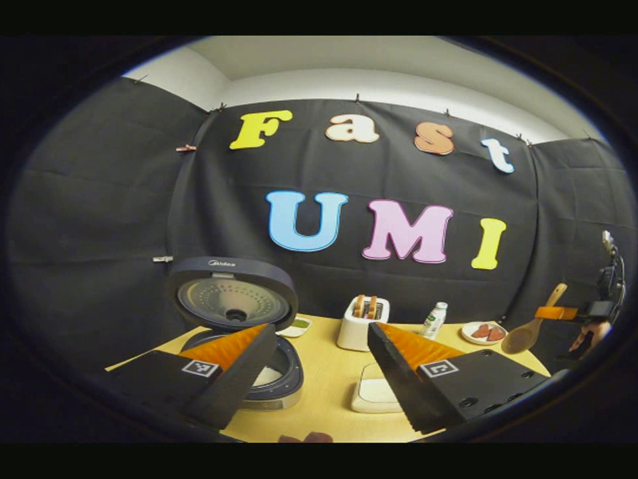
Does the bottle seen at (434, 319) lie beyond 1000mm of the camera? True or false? false
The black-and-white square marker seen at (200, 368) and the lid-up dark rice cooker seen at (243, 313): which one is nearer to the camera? the black-and-white square marker
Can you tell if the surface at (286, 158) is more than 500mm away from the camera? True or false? true
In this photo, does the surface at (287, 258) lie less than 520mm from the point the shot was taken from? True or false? false
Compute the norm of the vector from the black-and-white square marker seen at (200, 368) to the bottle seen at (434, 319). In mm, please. 711mm
